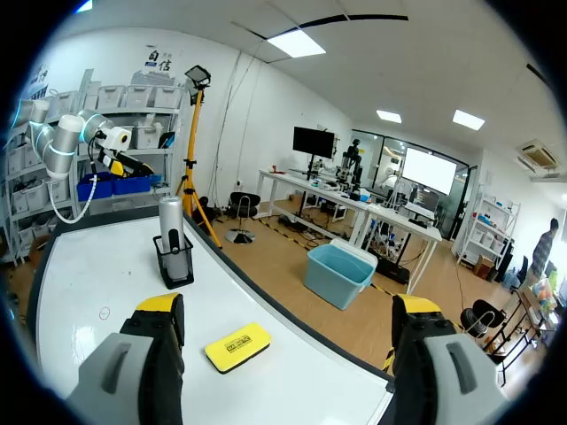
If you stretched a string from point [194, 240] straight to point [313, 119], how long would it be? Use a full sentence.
The actual distance between point [194, 240] and point [313, 119] is close to 4.12 m.
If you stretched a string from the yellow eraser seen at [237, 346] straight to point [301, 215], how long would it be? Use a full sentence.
The actual distance between the yellow eraser seen at [237, 346] and point [301, 215] is close to 3.02 m.
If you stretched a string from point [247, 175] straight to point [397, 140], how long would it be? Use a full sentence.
The actual distance between point [247, 175] and point [397, 140] is close to 4.57 m.
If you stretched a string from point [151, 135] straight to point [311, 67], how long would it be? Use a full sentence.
The actual distance between point [151, 135] and point [311, 67] is close to 2.69 m.
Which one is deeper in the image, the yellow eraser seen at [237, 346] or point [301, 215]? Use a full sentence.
Comparing the yellow eraser seen at [237, 346] and point [301, 215], the more distant object is point [301, 215].
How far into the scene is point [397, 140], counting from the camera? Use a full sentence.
Looking through the camera, point [397, 140] is about 4.61 m away.
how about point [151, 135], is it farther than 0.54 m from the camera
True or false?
True.
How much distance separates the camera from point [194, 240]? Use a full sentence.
The distance between the lens and point [194, 240] is 0.54 m.
